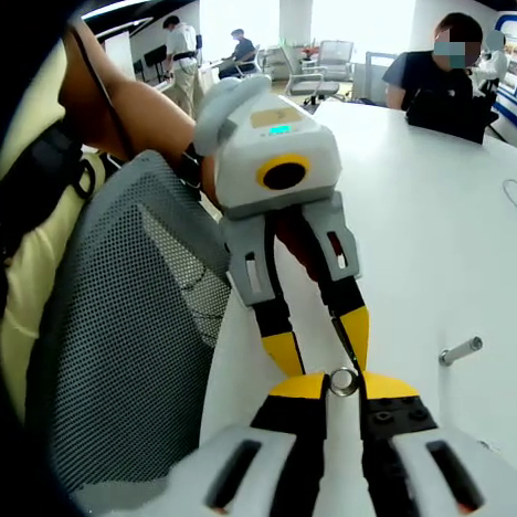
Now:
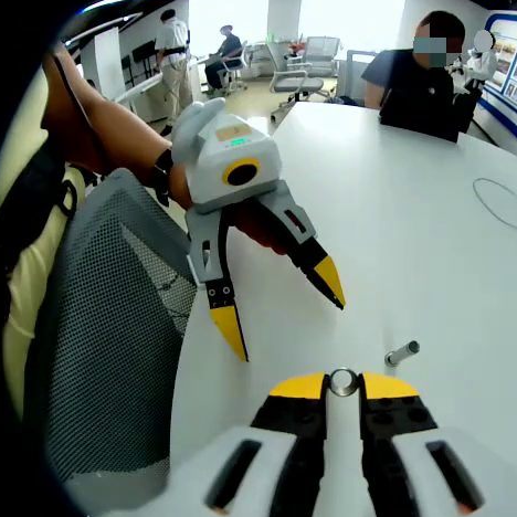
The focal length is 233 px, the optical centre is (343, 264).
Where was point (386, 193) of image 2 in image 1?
[424, 192]
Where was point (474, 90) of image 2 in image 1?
[489, 92]
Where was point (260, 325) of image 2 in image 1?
[305, 326]
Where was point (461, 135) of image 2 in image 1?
[485, 137]
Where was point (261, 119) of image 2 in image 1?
hidden
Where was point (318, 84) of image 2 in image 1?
[334, 87]
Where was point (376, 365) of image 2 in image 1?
[429, 364]
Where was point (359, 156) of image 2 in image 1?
[393, 155]
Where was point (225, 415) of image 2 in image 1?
hidden
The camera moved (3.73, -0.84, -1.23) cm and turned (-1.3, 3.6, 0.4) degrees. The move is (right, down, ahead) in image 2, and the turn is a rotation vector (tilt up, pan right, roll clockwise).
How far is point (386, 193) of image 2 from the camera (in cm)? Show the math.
Match in image 1: (424, 192)
Lens distortion: too large to triangulate
Depth by eye ≈ 36.1 cm
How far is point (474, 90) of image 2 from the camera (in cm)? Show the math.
Match in image 1: (489, 92)
Lens distortion: too large to triangulate
Depth by eye ≈ 145.6 cm
